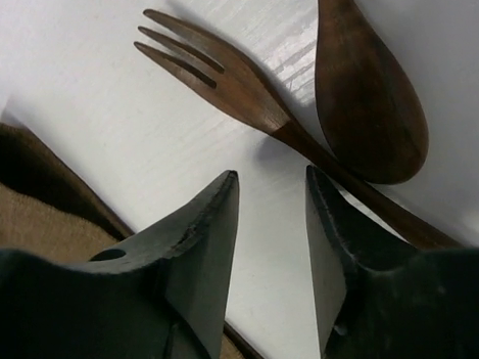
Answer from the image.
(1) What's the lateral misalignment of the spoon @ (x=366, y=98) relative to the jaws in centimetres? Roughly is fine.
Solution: right 3
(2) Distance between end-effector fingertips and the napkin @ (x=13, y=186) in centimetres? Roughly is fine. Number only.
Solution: 15
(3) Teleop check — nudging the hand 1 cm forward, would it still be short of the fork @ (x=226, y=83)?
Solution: Yes
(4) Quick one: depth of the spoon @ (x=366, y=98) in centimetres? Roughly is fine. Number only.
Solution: 12
